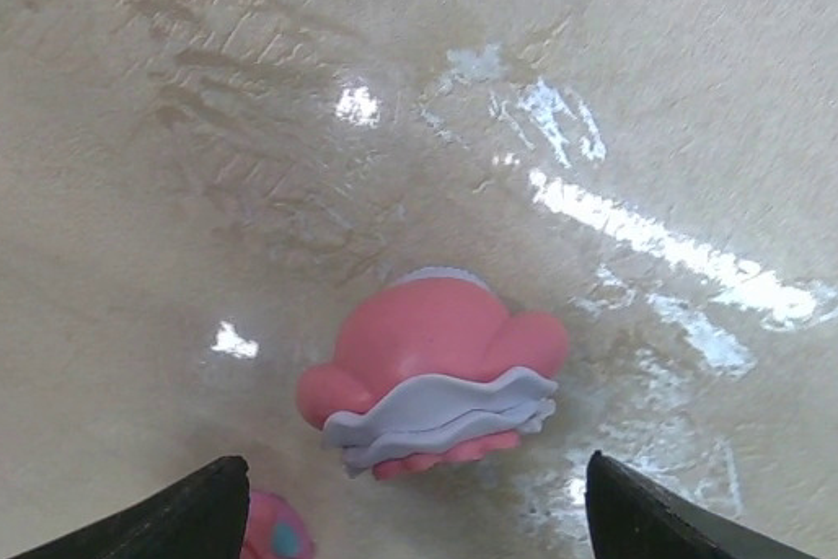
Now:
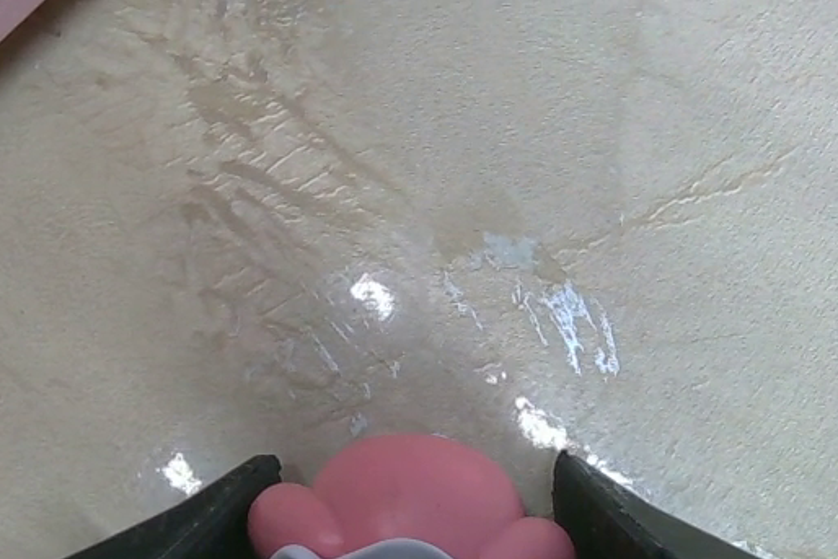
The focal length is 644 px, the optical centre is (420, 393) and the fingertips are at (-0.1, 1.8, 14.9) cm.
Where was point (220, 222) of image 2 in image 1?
[197, 117]
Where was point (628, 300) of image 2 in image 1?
[602, 80]
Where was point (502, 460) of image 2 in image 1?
[516, 267]
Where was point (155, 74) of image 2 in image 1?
out of view
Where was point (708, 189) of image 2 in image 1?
out of view
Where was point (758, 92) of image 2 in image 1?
out of view
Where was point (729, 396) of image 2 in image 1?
[716, 149]
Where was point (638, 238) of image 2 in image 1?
[600, 11]
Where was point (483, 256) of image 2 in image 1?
[452, 77]
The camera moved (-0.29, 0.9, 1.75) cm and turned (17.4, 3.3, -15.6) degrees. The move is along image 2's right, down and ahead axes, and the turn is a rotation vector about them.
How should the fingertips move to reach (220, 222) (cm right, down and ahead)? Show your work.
Same point in image 1: (197, 117)
Lens distortion: small
Corrected for the turn = (197, 117) rotated by (-17.4, -3.3, 15.6) degrees = (229, 273)
Disparity in y = 273 - 222 = 51 px
Pixels from centre = 273 - 393 = -120 px
Depth = (focal length * move down - pixels from centre * move ahead) / disparity = (644 * 0.9 - (-120) * 1.75) / 51 = (579.6 - (-210)) / 51 = 789.6 / 51 = 15.5 cm
Right of the camera = (x - centre x) * depth / focal length = (220 - 420) * 15.5 / 644 = -4.8 cm
Down from the camera = (y - centre y) * depth / focal length = (222 - 393) * 15.5 / 644 = -4.1 cm
Offset = (right, down, depth) - fingertips = (-4.8, -4.1, 15.5) - (-0.1, 1.8, 14.9) = (-4.7, -5.9, 0.6) cm
Between the fingers? no
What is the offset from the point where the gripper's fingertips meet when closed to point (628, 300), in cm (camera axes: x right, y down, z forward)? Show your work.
Same point in image 1: (602, 80)
Lens distortion: small
Corrected for the turn = (602, 80) rotated by (-17.4, -3.3, 15.6) degrees = (595, 345)
Disparity in y = 345 - 300 = 45 px
Pixels from centre = 345 - 393 = -48 px
Depth = (focal length * move down - pixels from centre * move ahead) / disparity = (644 * 0.9 - (-48) * 1.75) / 45 = (579.6 - (-84)) / 45 = 663.6 / 45 = 14.7 cm
Right of the camera = (x - centre x) * depth / focal length = (628 - 420) * 14.7 / 644 = 4.7 cm
Down from the camera = (y - centre y) * depth / focal length = (300 - 393) * 14.7 / 644 = -2.1 cm
Offset = (right, down, depth) - fingertips = (4.7, -2.1, 14.7) - (-0.1, 1.8, 14.9) = (4.8, -3.9, -0.2) cm
Between the fingers? no
